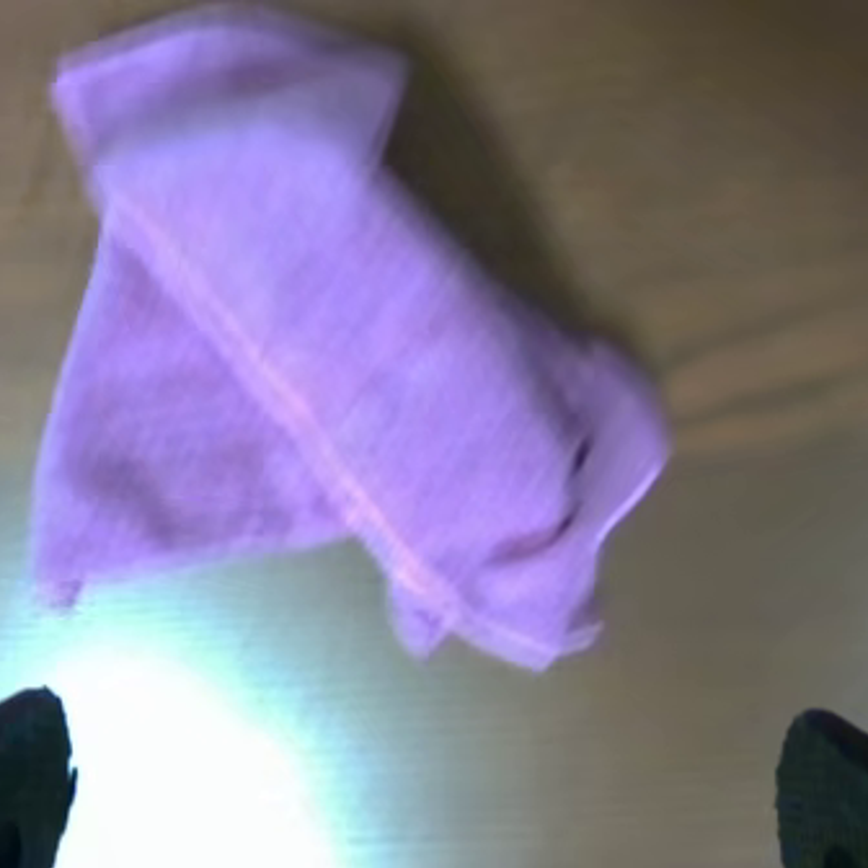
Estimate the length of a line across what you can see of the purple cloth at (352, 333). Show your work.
Actual size ≈ 17.9 cm
Edges: (86, 298), (632, 371)
Size in the image = √((632 - 86)² + (371 - 298)²) = 551 px
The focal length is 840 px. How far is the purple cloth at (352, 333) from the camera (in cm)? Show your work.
Distance from the camera = focal length × actual size / size in the image = 840 × 17.9 / 551 = 27.3 cm
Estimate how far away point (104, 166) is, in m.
0.245
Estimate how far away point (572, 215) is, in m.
0.270
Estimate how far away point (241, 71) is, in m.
0.249
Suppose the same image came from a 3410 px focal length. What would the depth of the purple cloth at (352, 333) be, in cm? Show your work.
Distance from the camera = focal length × actual size / size in the image = 3410 × 17.9 / 551 = 110.8 cm
